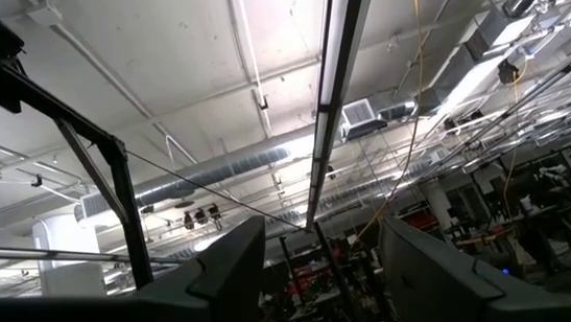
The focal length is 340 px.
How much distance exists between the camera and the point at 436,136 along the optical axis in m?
5.492

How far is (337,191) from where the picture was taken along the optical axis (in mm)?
5546

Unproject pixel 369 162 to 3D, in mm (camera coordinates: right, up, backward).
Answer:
(1347, -29, -5455)

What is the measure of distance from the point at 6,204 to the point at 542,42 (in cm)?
655.4

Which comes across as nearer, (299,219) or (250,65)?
(250,65)

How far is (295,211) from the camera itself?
5544mm

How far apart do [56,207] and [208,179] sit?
5.559 feet

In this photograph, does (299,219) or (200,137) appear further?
(299,219)

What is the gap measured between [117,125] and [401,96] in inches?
123.94

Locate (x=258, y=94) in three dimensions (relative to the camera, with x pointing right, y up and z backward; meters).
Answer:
(-0.262, 0.642, -3.336)

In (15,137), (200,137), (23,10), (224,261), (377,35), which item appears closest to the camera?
(224,261)

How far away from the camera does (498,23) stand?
3.535 meters

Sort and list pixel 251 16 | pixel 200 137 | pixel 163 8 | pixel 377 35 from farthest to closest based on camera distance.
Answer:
pixel 200 137
pixel 377 35
pixel 251 16
pixel 163 8

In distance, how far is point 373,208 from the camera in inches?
216.95

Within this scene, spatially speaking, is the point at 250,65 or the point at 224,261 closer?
the point at 224,261

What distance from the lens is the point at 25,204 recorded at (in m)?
3.643

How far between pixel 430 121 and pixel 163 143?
13.167 ft

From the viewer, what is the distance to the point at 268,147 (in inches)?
146.49

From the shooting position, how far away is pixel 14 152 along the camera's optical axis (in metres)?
2.977

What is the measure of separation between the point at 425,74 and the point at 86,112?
149.28 inches

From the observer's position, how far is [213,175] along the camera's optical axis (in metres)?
3.665

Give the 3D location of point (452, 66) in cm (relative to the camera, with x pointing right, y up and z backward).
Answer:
(208.3, 117.6, -421.4)

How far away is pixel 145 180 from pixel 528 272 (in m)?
5.605
